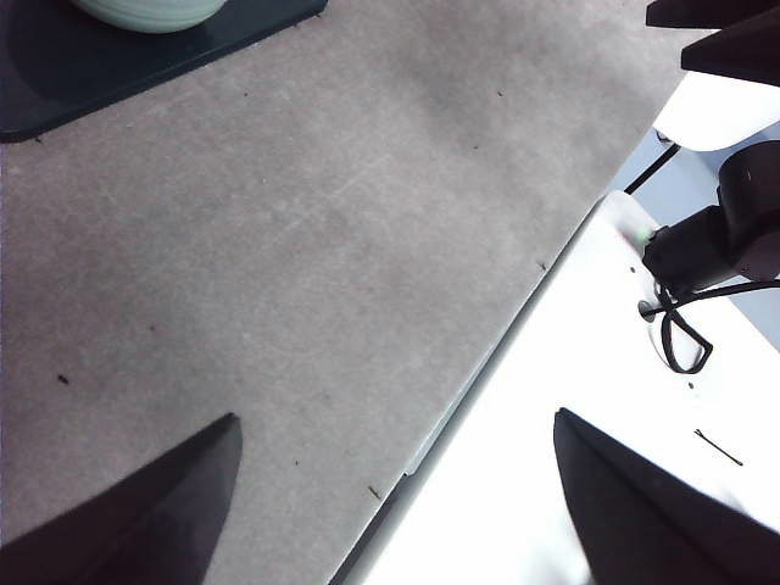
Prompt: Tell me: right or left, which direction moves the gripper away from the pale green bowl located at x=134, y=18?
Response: right

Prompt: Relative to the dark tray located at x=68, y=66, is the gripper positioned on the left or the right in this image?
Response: right

